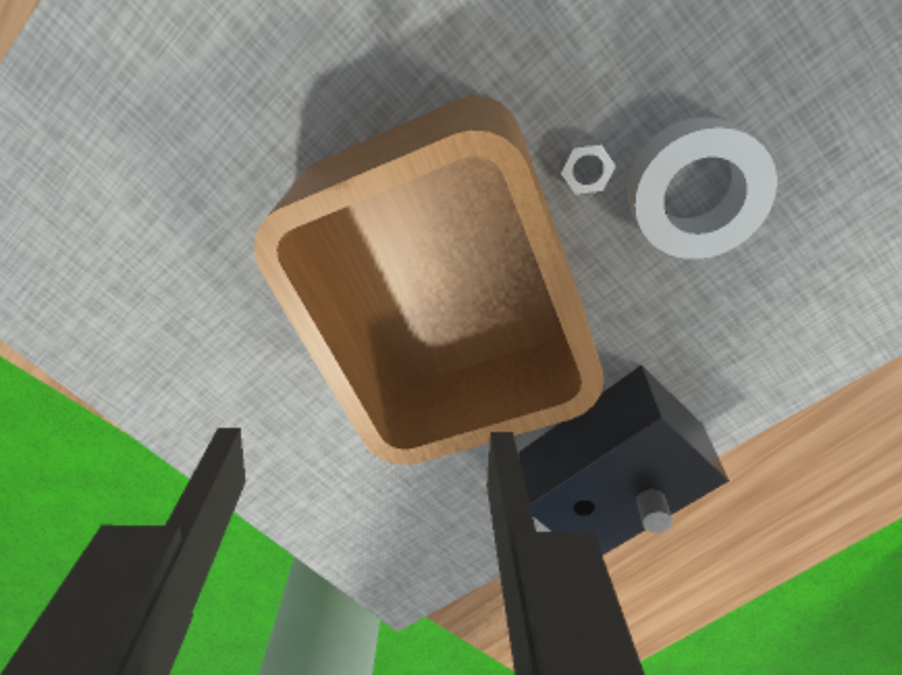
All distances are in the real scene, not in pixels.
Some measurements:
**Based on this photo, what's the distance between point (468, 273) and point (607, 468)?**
4 in

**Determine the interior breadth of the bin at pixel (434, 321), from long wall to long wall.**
4 in

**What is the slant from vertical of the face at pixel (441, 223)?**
90 degrees

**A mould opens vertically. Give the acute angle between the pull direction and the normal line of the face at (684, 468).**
0 degrees

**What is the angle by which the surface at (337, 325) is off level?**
90 degrees

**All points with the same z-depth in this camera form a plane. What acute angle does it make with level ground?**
30 degrees

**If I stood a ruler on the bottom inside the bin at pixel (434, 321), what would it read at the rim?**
2 in

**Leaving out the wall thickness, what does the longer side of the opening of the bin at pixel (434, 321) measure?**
4 in

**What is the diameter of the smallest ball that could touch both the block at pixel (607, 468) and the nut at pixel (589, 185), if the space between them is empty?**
4 in

